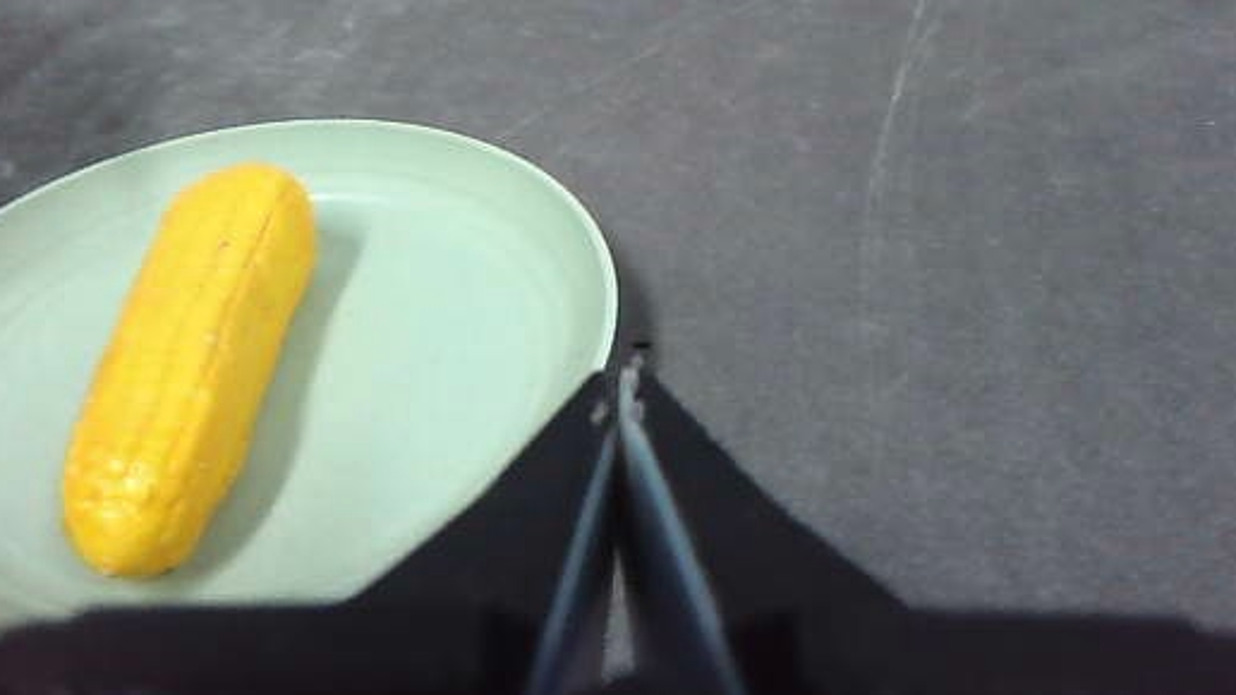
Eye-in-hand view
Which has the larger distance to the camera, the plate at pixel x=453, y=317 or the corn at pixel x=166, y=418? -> plate
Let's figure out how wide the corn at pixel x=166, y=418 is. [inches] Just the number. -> 1.5
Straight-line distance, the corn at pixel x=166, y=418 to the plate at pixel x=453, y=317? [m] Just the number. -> 0.093
